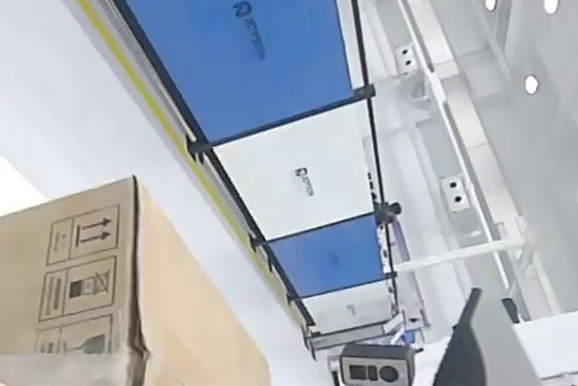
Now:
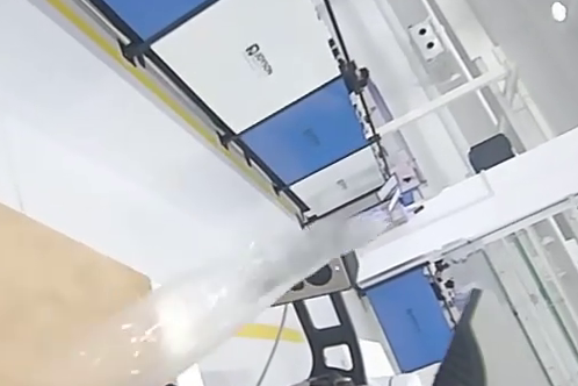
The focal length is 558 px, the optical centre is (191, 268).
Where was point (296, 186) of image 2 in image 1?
[308, 300]
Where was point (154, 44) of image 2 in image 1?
[217, 147]
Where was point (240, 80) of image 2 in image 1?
[283, 195]
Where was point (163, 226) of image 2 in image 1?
hidden
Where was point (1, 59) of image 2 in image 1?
[94, 134]
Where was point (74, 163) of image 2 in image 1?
hidden
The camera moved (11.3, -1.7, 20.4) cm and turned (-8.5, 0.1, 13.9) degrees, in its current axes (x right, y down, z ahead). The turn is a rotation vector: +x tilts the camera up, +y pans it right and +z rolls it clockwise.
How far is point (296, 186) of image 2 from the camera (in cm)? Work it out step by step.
Match in image 1: (308, 300)
Lens distortion: small
Without the rotation = (308, 300) rotated by (8.5, -0.1, -13.9) degrees = (302, 189)
Parallax in x = 302 - 296 = 6 px, too small to triangulate
Depth by eye ≈ 478.6 cm
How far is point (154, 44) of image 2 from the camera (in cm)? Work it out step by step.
Match in image 1: (217, 147)
Lens distortion: small
Without the rotation = (217, 147) rotated by (8.5, -0.1, -13.9) degrees = (176, 55)
Parallax in x = 176 - 154 = 22 px
Pixels from centre = 176 - 191 = -15 px
Depth = (focal length * move right - pixels from centre * move ahead) / parallax = (558 * 11.3 - (-15) * 20.4) / 22 = (6305.4 - (-306)) / 22 = 6611.4 / 22 = 300.5 cm
